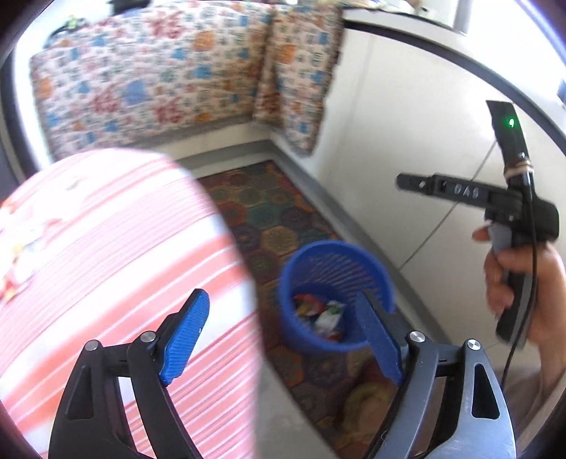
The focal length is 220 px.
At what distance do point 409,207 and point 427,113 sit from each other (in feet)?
0.858

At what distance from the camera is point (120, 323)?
0.128 metres

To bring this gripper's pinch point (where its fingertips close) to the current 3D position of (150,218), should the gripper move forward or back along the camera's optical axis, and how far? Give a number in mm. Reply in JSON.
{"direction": "forward", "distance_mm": 67}

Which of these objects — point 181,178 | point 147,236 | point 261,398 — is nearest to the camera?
point 147,236

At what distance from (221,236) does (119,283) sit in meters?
0.108

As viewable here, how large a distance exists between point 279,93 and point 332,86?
0.704 feet

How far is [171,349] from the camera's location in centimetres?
6.3

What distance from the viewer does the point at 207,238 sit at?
0.194 meters

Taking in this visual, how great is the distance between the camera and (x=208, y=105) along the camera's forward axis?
685 mm

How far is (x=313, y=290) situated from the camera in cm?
58.4

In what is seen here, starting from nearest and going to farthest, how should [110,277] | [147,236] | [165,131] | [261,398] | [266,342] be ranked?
[110,277], [147,236], [261,398], [266,342], [165,131]

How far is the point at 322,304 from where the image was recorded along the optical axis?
0.569 meters

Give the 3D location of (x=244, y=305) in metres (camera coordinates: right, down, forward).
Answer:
(-0.029, 0.058, 0.163)

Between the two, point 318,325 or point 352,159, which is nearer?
point 318,325

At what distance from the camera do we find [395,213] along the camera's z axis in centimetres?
56.5

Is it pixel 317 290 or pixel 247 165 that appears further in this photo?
pixel 247 165

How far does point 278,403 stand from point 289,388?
0.048 m

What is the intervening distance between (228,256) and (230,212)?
2.160 ft

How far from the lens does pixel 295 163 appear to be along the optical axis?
0.902 meters

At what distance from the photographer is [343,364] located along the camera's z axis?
501mm

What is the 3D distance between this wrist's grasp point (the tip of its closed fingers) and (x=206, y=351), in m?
0.075

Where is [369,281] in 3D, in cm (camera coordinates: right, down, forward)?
(21.4, 11.7, 48.1)

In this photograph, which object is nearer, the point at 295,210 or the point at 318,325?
the point at 318,325

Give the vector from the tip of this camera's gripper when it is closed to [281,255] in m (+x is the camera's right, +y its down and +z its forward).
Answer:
(0.003, 0.045, 0.601)

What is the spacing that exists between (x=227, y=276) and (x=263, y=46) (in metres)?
0.849

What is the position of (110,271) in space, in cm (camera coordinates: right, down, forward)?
(-15.6, 3.6, 15.2)

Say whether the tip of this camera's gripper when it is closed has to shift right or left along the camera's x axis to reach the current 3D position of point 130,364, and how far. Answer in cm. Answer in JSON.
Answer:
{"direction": "left", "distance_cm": 5.0}
